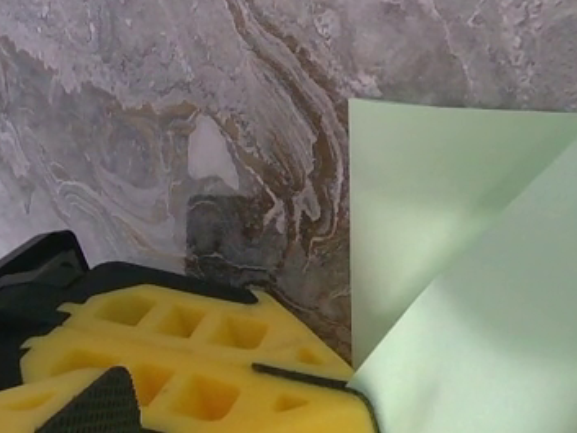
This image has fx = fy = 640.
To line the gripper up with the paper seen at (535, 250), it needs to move 0.02 metres right.
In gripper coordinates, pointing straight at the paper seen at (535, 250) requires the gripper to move up.
